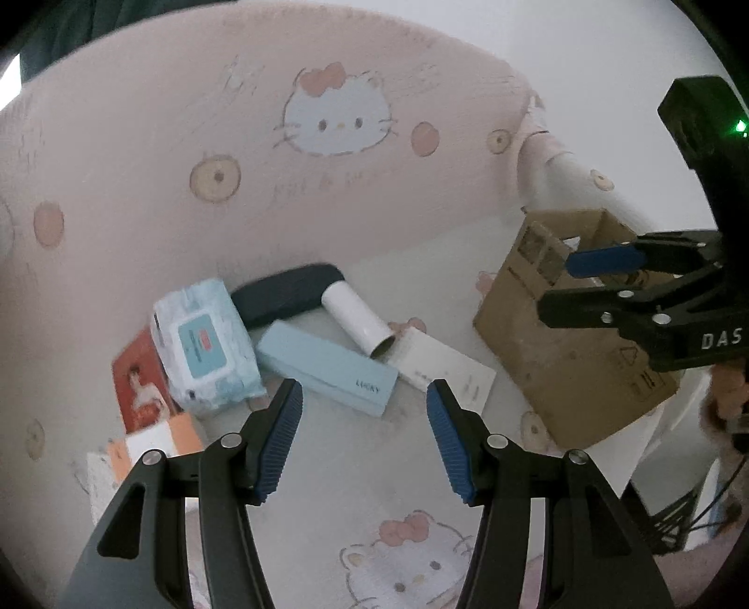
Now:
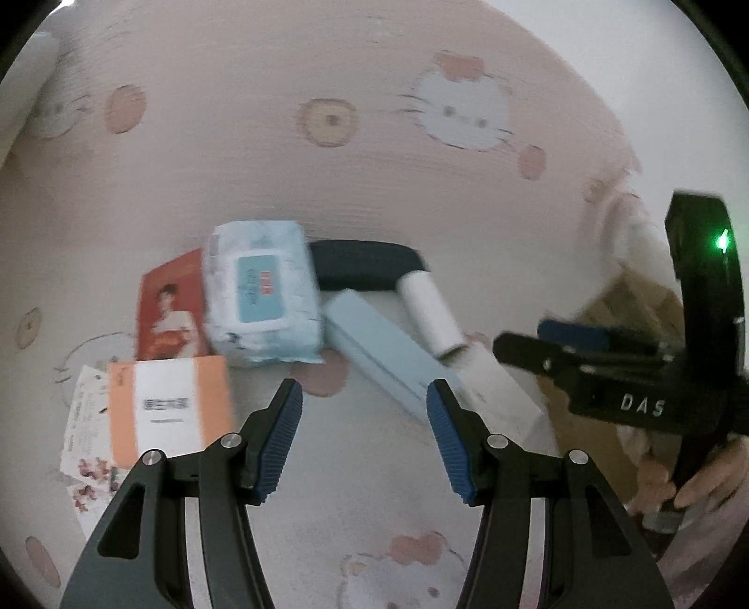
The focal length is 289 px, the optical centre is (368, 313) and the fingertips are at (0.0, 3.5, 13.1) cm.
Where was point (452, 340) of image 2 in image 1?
[381, 335]
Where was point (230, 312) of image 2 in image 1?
[183, 373]
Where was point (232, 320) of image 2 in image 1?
[187, 379]
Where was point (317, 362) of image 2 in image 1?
[263, 393]
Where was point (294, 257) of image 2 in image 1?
[222, 309]
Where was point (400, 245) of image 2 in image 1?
[314, 265]
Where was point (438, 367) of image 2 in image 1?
[376, 365]
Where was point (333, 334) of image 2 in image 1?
[271, 366]
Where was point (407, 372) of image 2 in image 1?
[347, 378]
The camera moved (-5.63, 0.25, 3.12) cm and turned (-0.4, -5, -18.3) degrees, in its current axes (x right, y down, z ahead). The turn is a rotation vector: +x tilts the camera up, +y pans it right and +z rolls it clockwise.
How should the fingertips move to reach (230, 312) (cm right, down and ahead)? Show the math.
Same point in image 1: (183, 373)
Lens distortion: too large to triangulate
Estimated depth ≈ 23.9 cm
Right of the camera ≈ -12.5 cm
Down from the camera ≈ -0.1 cm
From the fingertips = (right, down, depth) - fingertips = (-12.5, -0.1, 23.9) - (0.0, 3.5, 13.1) = (-12.5, -3.6, 10.8) cm
Is that point where the fingertips would close? no
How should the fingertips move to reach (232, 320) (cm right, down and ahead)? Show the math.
Same point in image 1: (187, 379)
Lens distortion: too large to triangulate
Estimated depth ≈ 23.6 cm
Right of the camera ≈ -12.0 cm
Down from the camera ≈ 0.6 cm
From the fingertips = (right, down, depth) - fingertips = (-12.0, 0.6, 23.6) - (0.0, 3.5, 13.1) = (-12.0, -2.9, 10.5) cm
Is that point where the fingertips would close? no
